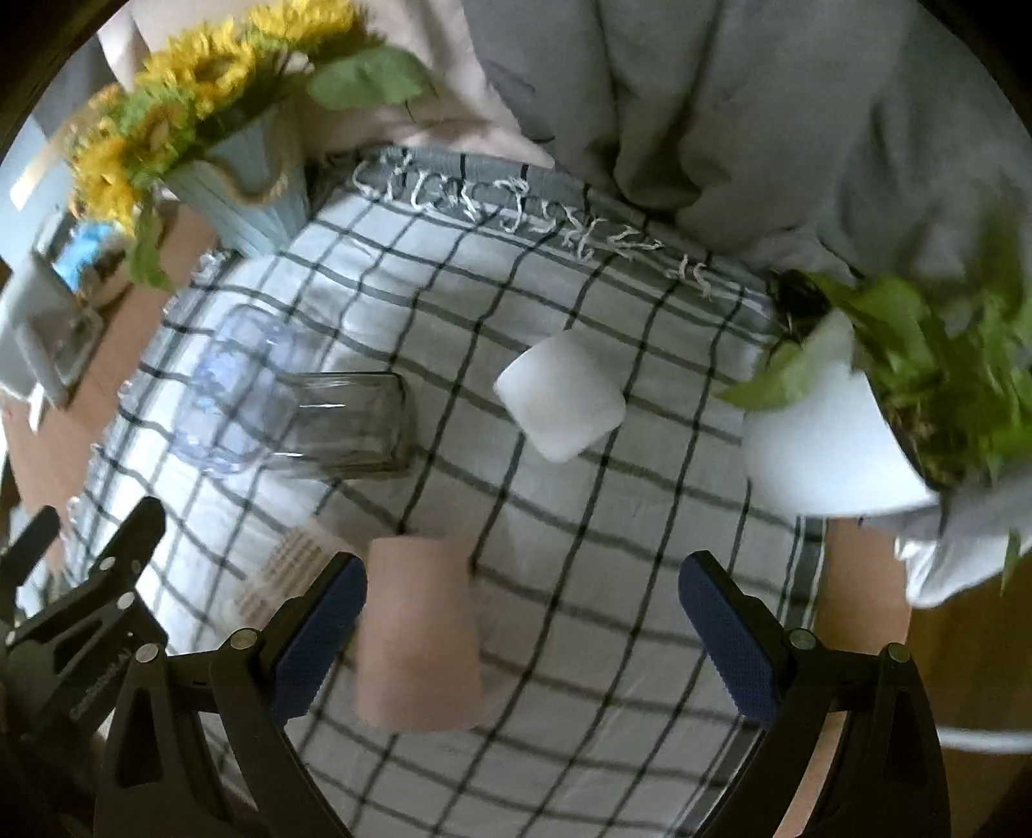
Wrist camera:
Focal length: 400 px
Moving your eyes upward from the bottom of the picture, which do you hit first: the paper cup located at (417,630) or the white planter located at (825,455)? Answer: The paper cup.
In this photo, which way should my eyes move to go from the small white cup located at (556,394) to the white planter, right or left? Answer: Right.
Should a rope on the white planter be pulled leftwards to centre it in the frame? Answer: Yes.
